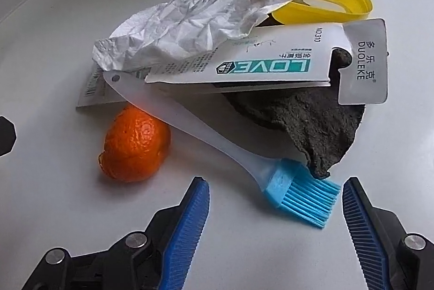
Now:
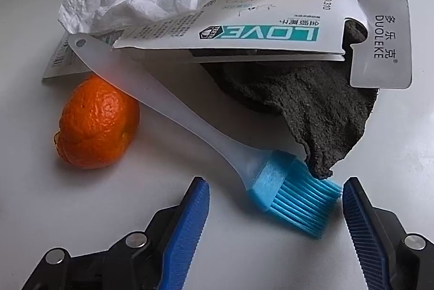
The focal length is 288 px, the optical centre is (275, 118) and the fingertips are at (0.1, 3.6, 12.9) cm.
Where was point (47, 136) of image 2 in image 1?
[91, 157]
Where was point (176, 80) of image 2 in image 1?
[200, 107]
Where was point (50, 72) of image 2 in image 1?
[84, 101]
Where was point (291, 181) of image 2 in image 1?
[298, 182]
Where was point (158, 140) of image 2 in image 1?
[188, 155]
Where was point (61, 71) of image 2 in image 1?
[95, 101]
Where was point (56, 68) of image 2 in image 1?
[89, 98]
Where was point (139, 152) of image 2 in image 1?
[172, 166]
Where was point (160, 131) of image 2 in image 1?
[189, 148]
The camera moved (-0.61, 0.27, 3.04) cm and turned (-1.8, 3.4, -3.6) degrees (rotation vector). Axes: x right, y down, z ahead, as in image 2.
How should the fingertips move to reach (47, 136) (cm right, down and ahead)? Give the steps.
Match in image 1: (91, 157)
Lens distortion: too large to triangulate
Estimated depth ≈ 13.9 cm
Right of the camera ≈ -14.3 cm
Down from the camera ≈ 1.1 cm
From the fingertips = (right, down, depth) - fingertips = (-14.3, 1.1, 13.9) - (0.1, 3.6, 12.9) = (-14.4, -2.5, 1.0) cm
Between the fingers? no
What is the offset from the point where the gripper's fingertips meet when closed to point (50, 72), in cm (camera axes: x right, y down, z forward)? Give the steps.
Match in image 1: (84, 101)
Lens distortion: too large to triangulate
Estimated depth ≈ 15.8 cm
Right of the camera ≈ -16.1 cm
Down from the camera ≈ -3.3 cm
From the fingertips = (right, down, depth) - fingertips = (-16.1, -3.3, 15.8) - (0.1, 3.6, 12.9) = (-16.2, -6.9, 2.9) cm
Between the fingers? no
